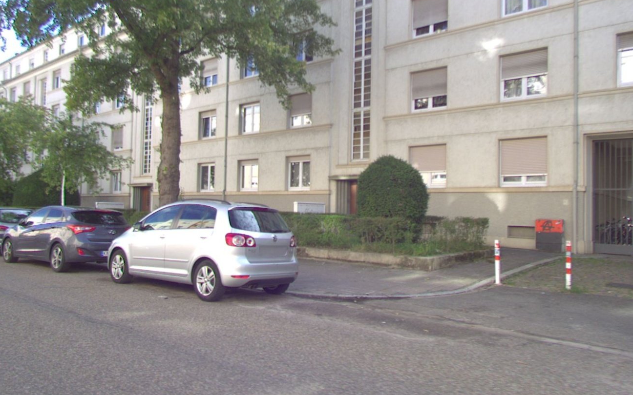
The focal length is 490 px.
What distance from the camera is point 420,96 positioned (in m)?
19.9

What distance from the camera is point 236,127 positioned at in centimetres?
2660

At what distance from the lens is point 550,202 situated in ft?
54.5

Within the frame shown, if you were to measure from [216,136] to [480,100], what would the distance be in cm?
1509

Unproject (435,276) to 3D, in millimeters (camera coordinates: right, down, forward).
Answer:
(2582, 1676, 10738)

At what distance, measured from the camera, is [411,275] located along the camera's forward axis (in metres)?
10.9

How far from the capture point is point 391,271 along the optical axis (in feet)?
37.4

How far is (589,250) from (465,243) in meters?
5.18

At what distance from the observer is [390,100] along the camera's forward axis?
67.4ft

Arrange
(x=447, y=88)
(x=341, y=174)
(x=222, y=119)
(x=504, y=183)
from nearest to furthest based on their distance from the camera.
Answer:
(x=504, y=183)
(x=447, y=88)
(x=341, y=174)
(x=222, y=119)

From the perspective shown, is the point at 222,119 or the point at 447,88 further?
the point at 222,119

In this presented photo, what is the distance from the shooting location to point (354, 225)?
13135 millimetres

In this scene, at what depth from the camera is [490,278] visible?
34.9ft

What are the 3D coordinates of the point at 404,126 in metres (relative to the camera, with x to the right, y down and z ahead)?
(3.60, -2.82, 20.07)

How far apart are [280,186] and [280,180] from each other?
298mm

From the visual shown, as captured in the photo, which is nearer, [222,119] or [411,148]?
[411,148]

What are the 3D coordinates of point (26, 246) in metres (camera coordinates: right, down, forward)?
(-6.78, 1.10, 11.12)

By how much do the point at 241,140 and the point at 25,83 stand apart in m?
32.6

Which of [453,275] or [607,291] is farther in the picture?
[453,275]

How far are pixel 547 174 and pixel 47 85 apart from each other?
42.4 metres

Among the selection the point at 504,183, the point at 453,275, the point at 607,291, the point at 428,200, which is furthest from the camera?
the point at 504,183

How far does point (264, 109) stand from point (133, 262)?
690 inches

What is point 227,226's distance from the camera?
7.44m
